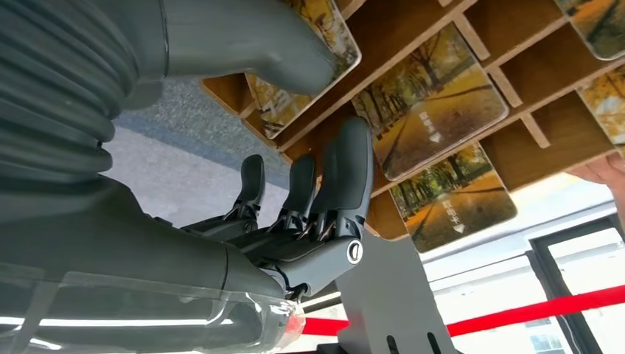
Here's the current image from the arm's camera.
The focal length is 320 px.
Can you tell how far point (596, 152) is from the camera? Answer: 0.113 m
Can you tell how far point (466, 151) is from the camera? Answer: 0.136 m
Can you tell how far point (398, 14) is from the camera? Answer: 0.109 m
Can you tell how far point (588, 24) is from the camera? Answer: 0.086 m
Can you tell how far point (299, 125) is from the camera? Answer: 0.132 m
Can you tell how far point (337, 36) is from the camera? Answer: 0.098 m
